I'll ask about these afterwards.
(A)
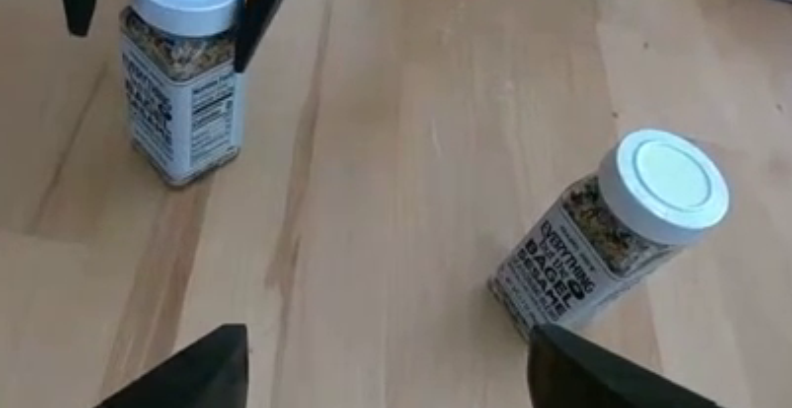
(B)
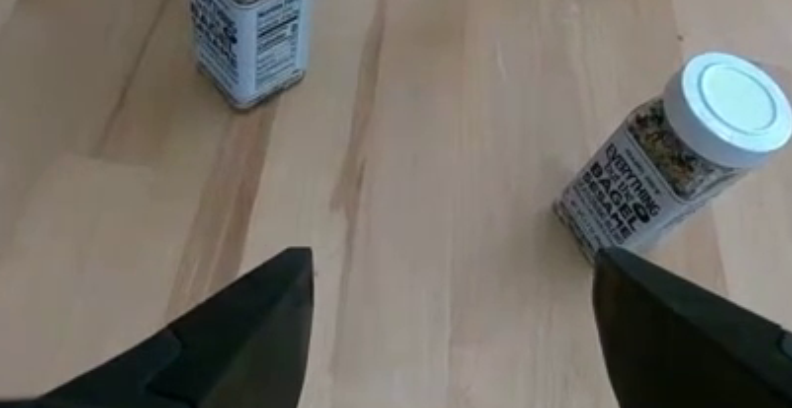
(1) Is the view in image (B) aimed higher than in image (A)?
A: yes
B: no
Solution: B: no
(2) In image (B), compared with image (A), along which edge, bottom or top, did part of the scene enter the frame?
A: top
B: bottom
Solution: B: bottom
